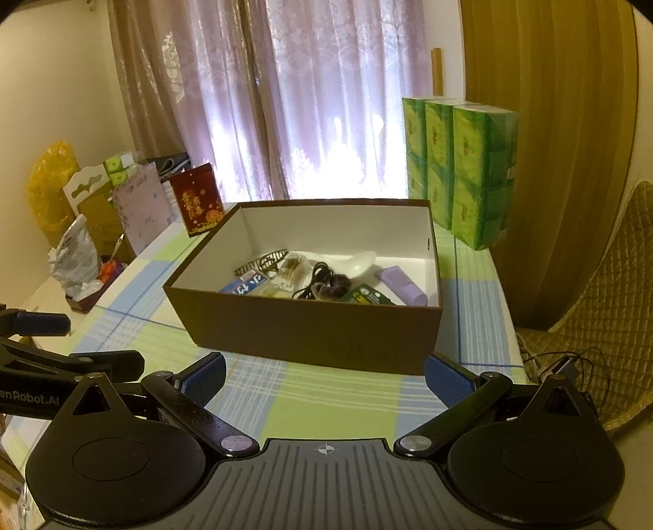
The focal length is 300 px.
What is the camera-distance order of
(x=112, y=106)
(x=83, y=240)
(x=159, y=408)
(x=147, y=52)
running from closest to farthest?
(x=159, y=408) → (x=83, y=240) → (x=147, y=52) → (x=112, y=106)

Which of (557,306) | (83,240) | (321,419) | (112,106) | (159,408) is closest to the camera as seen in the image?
(159,408)

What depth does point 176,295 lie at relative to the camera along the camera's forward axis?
0.359 meters

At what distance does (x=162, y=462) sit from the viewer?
0.046m

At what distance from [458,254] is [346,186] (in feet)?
3.867

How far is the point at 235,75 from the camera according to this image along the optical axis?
125.0 cm

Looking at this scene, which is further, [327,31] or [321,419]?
[327,31]

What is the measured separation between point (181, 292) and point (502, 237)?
57.7 cm

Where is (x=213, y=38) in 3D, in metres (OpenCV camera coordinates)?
(-0.585, -1.261, 1.124)

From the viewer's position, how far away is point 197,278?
432 millimetres

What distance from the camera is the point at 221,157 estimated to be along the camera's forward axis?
62.47 inches

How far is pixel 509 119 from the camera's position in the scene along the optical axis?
1.248 ft

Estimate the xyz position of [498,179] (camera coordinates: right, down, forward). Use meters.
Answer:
(0.296, -0.175, 0.444)

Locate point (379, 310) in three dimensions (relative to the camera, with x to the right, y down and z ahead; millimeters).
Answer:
(52, 28, 293)

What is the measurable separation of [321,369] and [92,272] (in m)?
1.214

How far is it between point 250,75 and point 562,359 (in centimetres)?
169.5

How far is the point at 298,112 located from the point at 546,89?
1222 mm

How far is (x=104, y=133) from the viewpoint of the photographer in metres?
1.424

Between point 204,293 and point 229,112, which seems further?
point 229,112

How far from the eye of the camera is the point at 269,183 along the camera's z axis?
5.314 ft

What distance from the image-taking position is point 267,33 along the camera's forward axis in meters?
1.089

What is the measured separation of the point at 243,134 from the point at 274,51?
487 millimetres

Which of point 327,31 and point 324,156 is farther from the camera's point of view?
point 324,156
